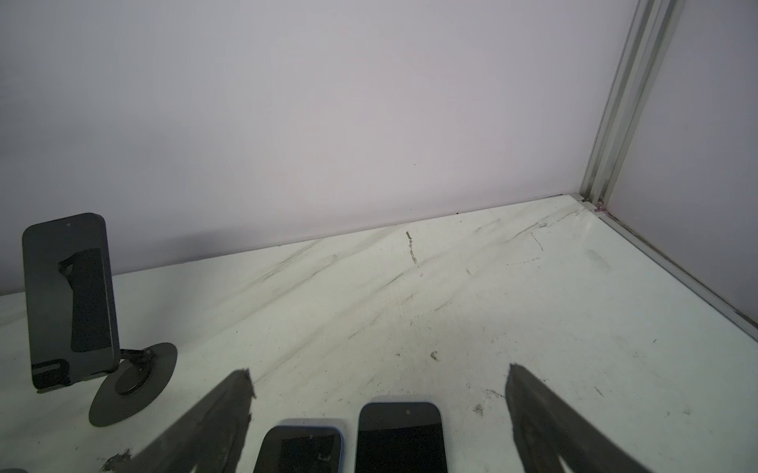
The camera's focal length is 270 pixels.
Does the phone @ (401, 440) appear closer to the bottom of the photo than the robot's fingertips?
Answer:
Yes.
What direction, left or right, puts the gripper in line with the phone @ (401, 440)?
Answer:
Right.
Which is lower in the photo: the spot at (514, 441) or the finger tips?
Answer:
The spot at (514, 441).
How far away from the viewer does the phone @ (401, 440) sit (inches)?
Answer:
8.4 in.
